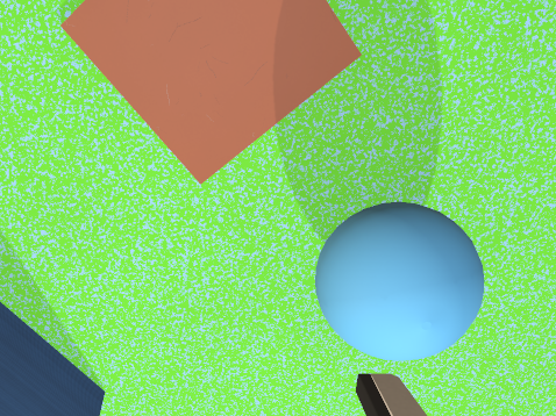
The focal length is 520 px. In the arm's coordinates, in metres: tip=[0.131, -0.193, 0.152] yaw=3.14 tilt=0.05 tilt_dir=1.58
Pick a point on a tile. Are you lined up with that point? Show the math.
Tile: at (212, 55)
Spot straight below the gripper: (172, 176)
Gap right in the picture ≈ 0.016 m
Gap up in the picture ≈ 0.044 m
Picture right, in the arm's axes = (cos(yaw), sin(yaw)) = (cos(3.14), sin(3.14)) = (-1.000, 0.002)
Picture up, in the arm's axes = (-sin(yaw), cos(yaw)) = (-0.002, -1.000)
Move = gap right × picture right + gap up × picture up = 0.016 × (-1.000, 0.002) + 0.044 × (-0.002, -1.000) = (-0.016, -0.044) m
Target = tip + move = (0.131, -0.193) + (-0.016, -0.044) = (0.115, -0.237) m
Length of the move = √((-0.016)² + (-0.044)²) = 0.047 m
Lined up (within 0.02 m)? 0.047 ≥ 0.02, so no
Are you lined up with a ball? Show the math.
Ball: at (399, 281)
Spot straight below the gripper: (172, 176)
Gap right in the picture ≈ 0.073 m
Gap up in the picture ≈ -0.018 m
Picture right, in the arm's axes = (cos(yaw), sin(yaw)) = (cos(3.14), sin(3.14)) = (-1.000, 0.002)
Picture up, in the arm's axes = (-sin(yaw), cos(yaw)) = (-0.002, -1.000)
Move = gap right × picture right + gap up × picture up = 0.073 × (-1.000, 0.002) + (-0.018) × (-0.002, -1.000) = (-0.073, 0.018) m
Target = tip + move = (0.131, -0.193) + (-0.073, 0.018) = (0.058, -0.175) m
Length of the move = √((-0.073)² + 0.018²) = 0.075 m
Lined up (within 0.02 m)? 0.075 ≥ 0.02, so no
